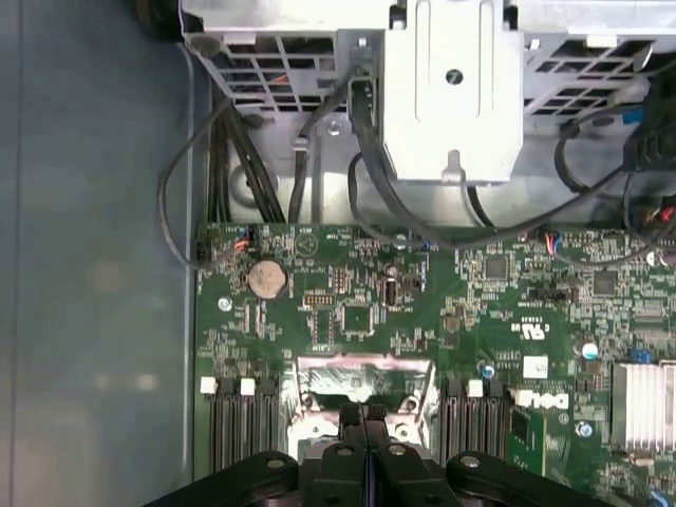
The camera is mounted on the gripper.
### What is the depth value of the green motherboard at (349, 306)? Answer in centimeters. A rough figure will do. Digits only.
23

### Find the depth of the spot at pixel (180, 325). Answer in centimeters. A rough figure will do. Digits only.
22

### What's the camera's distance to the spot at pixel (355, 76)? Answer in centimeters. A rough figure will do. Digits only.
18

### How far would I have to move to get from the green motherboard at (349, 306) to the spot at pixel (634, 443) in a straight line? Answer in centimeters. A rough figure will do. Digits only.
16

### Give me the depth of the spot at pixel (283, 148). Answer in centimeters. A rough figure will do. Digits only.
25

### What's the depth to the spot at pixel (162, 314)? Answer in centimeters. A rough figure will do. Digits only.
20

